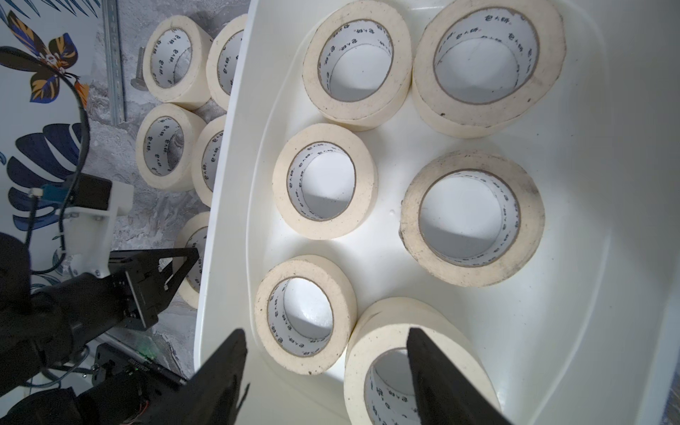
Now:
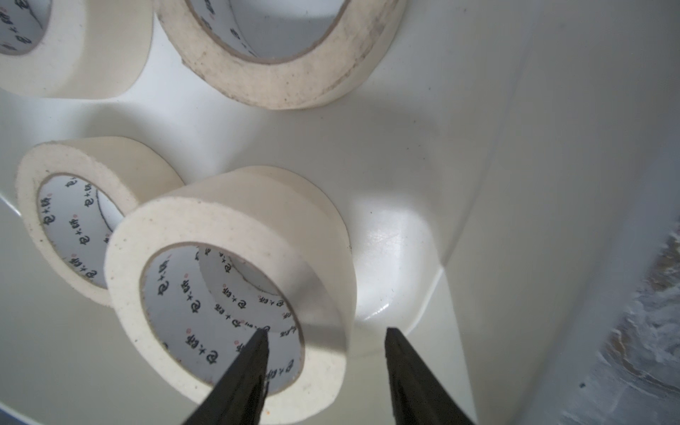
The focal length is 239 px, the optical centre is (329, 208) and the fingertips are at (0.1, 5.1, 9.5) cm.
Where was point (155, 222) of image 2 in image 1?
[401, 333]
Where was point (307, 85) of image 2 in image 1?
[475, 280]
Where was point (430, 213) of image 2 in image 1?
[531, 362]
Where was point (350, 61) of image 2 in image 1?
[500, 277]
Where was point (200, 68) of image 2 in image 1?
[417, 256]
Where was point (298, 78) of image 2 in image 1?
[471, 275]
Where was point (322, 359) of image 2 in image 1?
out of view
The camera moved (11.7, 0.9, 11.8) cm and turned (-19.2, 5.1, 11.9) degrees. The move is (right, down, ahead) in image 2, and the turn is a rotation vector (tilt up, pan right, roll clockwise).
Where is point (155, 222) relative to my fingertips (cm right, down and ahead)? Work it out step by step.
Same point in image 1: (401, 333)
Lens distortion: small
Corrected for the turn = (401, 333) rotated by (19.2, -5.1, -11.9) degrees = (386, 229)
Shift in x = 386 - 155 = 231 px
Pixels from centre = 386 - 329 = 57 px
Depth = (focal length * move right - pixels from centre * move ahead) / shift = (239 * 11.7 - 57 * 11.8) / 231 = (2796.3 - 672.6) / 231 = 2123.7 / 231 = 9.2 cm
Right of the camera = (x - centre x) * depth / focal length = (155 - 329) * 9.2 / 239 = -6.7 cm
Down from the camera = (y - centre y) * depth / focal length = (222 - 208) * 9.2 / 239 = 0.5 cm
Offset = (right, down, depth) - fingertips = (-6.7, 0.5, 9.2) - (0.1, 5.1, 9.5) = (-6.8, -4.6, -0.3) cm
If I closed now, would that point be between the fingertips? no
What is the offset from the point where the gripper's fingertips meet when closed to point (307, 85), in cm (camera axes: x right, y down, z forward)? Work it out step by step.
Same point in image 1: (475, 280)
Lens distortion: small
Corrected for the turn = (475, 280) rotated by (19.2, -5.1, -11.9) degrees = (447, 170)
Shift in x = 447 - 307 = 140 px
Pixels from centre = 447 - 329 = 118 px
Depth = (focal length * move right - pixels from centre * move ahead) / shift = (239 * 11.7 - 118 * 11.8) / 140 = (2796.3 - 1392.4) / 140 = 1403.9 / 140 = 10.0 cm
Right of the camera ~ -0.9 cm
Down from the camera ~ -4.8 cm
Offset = (right, down, depth) - fingertips = (-0.9, -4.8, 10.0) - (0.1, 5.1, 9.5) = (-1.0, -9.9, 0.5) cm
If I closed now, would that point be between the fingertips? no
